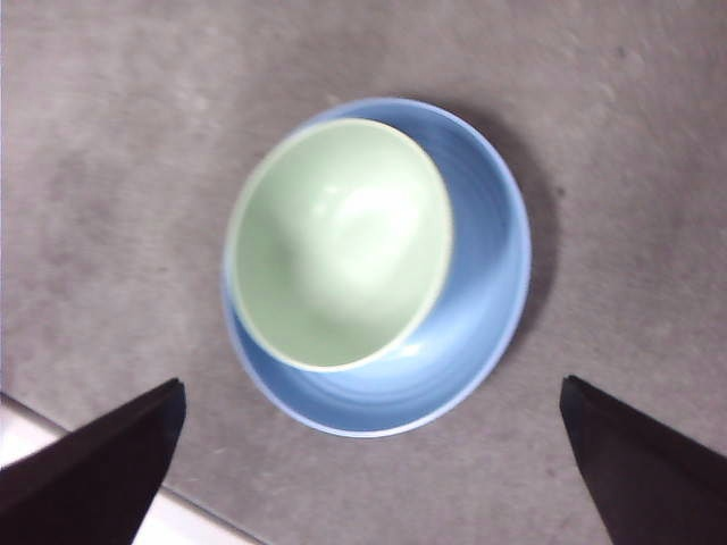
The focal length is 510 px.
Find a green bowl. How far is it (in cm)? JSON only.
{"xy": [339, 243], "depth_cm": 33.2}
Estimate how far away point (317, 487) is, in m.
0.322
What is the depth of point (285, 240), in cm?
32.4
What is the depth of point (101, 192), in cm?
44.7
